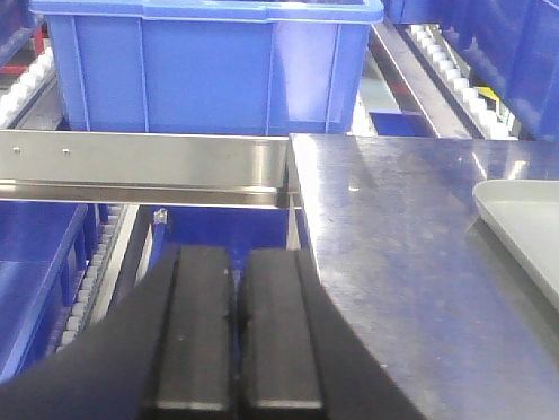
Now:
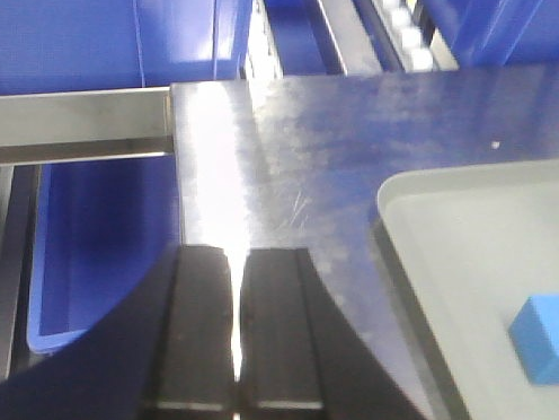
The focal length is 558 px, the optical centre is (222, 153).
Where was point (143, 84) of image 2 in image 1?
[267, 135]
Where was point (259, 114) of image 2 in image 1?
[365, 152]
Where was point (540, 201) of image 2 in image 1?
out of view
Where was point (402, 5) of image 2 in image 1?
[490, 109]
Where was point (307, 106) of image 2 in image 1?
[406, 151]
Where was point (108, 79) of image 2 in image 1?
[239, 128]
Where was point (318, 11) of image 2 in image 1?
[413, 104]
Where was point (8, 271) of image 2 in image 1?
hidden
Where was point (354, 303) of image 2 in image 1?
[456, 258]
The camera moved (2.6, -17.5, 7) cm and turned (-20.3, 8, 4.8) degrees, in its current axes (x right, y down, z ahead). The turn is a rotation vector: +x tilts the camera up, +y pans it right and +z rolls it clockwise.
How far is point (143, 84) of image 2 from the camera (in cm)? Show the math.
Match in image 1: (267, 135)
Lens distortion: small
Without the rotation = (267, 135) rotated by (20.3, -8, -4.8) degrees = (178, -75)
Parallax in y = -75 - 84 = -159 px
Pixels from centre = -75 - 153 = -228 px
Depth = (focal length · move down - pixels from centre · move ahead) / parallax = (558 · (-17.5) - (-228) · 7) / (-159) = (-9765 - (-1596)) / (-159) = -8169 / (-159) = 51.4 cm
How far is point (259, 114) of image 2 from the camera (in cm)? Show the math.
Match in image 1: (365, 152)
Lens distortion: small
Without the rotation = (365, 152) rotated by (20.3, -8, -4.8) degrees = (281, -61)
Parallax in y = -61 - 114 = -175 px
Pixels from centre = -61 - 153 = -214 px
Depth = (focal length · move down - pixels from centre · move ahead) / parallax = (558 · (-17.5) - (-214) · 7) / (-175) = (-9765 - (-1498)) / (-175) = -8267 / (-175) = 47.2 cm
